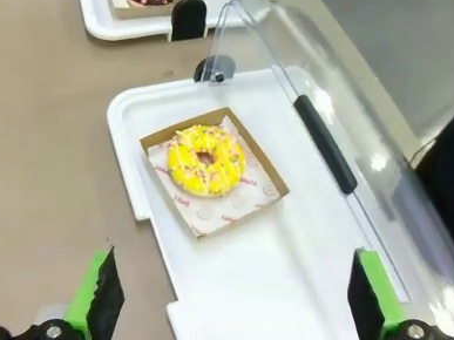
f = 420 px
Pretend the robot grabs the yellow donut at (205, 156) and brings it to the brown card box at (124, 13). Does the gripper carry it left or right in the frame? Answer: left
quick one: in the image, would the brown paper box at (214, 119) go down or up to get to the brown card box at (124, 13)? Answer: up
The brown card box at (124, 13) is the destination. Which way should the brown paper box at (214, 119) be pushed: left or right? Answer: left
Check this for me: is the yellow donut at (205, 156) narrower than 6 cm? (yes/no) Answer: no
Judging by the image, which way, down or up, should the yellow donut at (205, 156) go to reach the brown card box at (124, 13)? Answer: up
